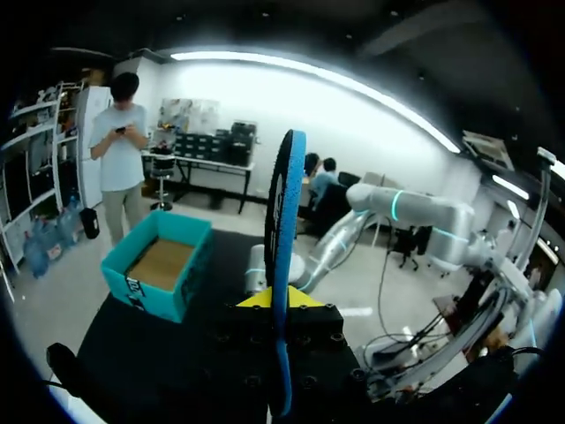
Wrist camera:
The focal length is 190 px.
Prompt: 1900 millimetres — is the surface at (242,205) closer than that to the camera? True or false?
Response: false

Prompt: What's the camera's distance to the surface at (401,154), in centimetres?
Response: 305.7 centimetres

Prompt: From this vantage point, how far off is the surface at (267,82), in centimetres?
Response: 248.3 centimetres

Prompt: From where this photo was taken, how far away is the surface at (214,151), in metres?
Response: 2.535 metres

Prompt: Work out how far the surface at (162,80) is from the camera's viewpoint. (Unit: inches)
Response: 87.9 inches

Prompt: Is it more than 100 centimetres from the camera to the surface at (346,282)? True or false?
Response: true

